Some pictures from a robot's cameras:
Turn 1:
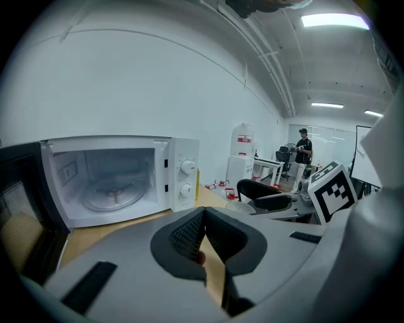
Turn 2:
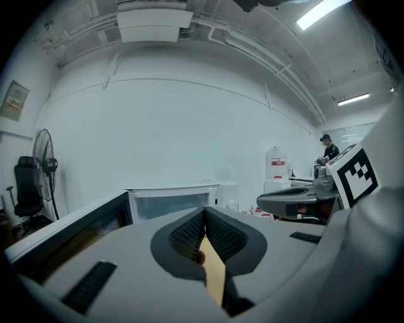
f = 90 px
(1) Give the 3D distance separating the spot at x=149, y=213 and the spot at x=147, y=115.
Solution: 0.894 m.
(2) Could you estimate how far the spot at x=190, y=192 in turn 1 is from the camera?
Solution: 0.274 m.
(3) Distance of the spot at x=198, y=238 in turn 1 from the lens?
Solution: 0.085 m.
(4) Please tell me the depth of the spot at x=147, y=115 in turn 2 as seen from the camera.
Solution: 0.846 m.
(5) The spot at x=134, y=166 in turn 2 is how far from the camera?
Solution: 0.801 m.
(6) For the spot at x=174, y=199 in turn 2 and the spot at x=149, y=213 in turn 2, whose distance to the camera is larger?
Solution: The spot at x=174, y=199 in turn 2.
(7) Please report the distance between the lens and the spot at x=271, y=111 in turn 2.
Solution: 1.433 m.
